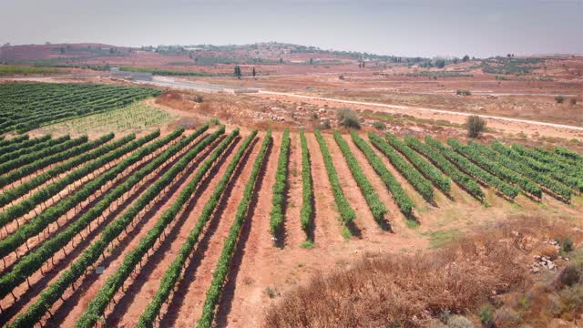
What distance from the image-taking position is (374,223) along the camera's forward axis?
32.0 metres

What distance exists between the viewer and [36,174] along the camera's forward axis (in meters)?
40.9

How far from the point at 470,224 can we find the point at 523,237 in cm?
595

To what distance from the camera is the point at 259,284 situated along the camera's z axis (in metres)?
23.8

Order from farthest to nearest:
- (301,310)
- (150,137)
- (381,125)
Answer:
(381,125), (150,137), (301,310)

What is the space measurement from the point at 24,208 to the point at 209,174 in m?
18.2

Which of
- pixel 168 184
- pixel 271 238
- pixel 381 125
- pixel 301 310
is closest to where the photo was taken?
pixel 301 310

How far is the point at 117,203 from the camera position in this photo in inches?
1357

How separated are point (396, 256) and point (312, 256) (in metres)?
6.29

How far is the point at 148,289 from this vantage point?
23016 mm

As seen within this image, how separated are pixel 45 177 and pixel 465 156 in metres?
53.3

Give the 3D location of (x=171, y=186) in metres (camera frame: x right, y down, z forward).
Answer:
(-13.42, 2.50, 38.66)

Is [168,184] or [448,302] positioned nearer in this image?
[448,302]

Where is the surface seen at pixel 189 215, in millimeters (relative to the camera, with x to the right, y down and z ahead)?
(-9675, 4903, 32875)

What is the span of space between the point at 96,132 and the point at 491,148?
64.2 meters

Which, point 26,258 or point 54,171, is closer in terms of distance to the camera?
point 26,258

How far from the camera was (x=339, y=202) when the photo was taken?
110ft

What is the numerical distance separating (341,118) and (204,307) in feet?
177

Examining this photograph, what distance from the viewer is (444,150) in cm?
4994

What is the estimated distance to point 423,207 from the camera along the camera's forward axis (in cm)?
3522

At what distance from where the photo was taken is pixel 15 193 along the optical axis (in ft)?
109

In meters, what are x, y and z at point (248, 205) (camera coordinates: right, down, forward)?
(-4.36, 4.17, 34.75)

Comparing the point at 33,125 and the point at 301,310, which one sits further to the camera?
the point at 33,125
